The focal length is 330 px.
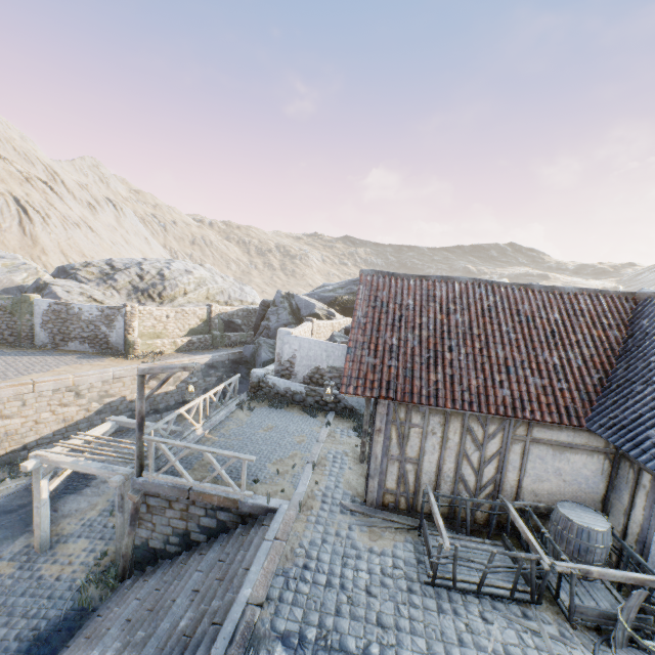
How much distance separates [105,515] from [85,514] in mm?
699

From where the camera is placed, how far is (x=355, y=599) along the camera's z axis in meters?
5.82

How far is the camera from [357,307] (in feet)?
31.0

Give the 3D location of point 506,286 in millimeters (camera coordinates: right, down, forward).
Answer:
(5295, -1229, 9711)

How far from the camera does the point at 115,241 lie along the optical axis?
64.8 m

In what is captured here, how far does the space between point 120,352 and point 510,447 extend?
70.3ft

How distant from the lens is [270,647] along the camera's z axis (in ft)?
16.2

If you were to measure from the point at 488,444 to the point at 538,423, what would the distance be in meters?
1.17

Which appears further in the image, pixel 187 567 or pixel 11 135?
pixel 11 135

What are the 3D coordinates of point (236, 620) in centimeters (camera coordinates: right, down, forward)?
(-145, 469, 524)

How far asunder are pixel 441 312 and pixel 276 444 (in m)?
6.83

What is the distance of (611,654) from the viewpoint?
5281 mm

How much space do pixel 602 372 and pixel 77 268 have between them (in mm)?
35740

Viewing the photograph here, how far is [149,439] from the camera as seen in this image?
27.3 ft

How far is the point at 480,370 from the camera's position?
8.01m

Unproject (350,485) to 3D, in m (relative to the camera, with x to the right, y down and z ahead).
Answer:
(0.64, 4.41, 9.14)

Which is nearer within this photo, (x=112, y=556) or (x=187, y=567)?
(x=187, y=567)

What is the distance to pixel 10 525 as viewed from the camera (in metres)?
10.8

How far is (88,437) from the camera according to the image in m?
11.1

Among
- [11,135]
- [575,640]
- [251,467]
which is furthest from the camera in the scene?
[11,135]

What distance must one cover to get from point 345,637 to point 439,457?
3.96 metres

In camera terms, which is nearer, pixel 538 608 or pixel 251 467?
pixel 538 608

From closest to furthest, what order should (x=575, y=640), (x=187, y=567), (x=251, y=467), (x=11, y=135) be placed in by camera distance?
(x=575, y=640) → (x=187, y=567) → (x=251, y=467) → (x=11, y=135)
